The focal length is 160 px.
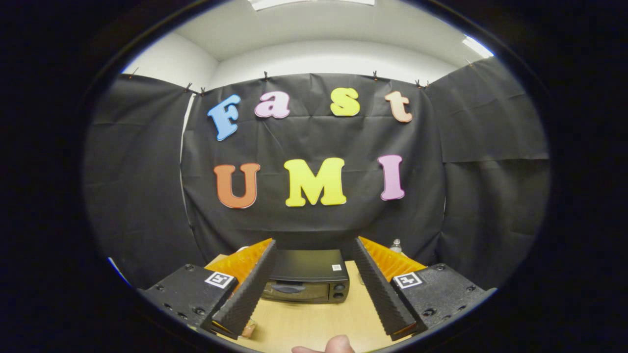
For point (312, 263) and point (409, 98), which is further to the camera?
point (409, 98)

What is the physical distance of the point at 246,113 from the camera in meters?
0.885

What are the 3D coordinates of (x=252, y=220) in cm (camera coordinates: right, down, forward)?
(-38.9, 28.2, 85.0)

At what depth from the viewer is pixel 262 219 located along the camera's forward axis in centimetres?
85.8

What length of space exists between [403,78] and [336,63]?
1.937 feet

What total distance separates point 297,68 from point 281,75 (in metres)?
0.146

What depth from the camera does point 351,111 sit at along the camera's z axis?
0.915 metres

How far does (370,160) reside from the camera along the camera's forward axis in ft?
2.995

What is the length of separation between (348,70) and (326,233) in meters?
1.340

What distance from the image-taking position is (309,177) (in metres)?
0.906

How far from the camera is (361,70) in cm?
91.9

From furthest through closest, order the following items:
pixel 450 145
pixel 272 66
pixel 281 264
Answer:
pixel 272 66, pixel 450 145, pixel 281 264

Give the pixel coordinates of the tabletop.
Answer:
(314, 324)

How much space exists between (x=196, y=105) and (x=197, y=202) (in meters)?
0.868

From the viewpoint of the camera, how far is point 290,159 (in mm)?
906

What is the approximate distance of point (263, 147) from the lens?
0.895 m

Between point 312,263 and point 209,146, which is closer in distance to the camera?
point 312,263

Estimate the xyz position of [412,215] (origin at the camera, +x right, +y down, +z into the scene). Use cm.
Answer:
(61.5, 27.2, 87.8)

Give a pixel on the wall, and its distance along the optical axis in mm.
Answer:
[314, 142], 911 mm

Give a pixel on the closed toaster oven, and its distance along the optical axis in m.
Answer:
[306,277], 0.415 m
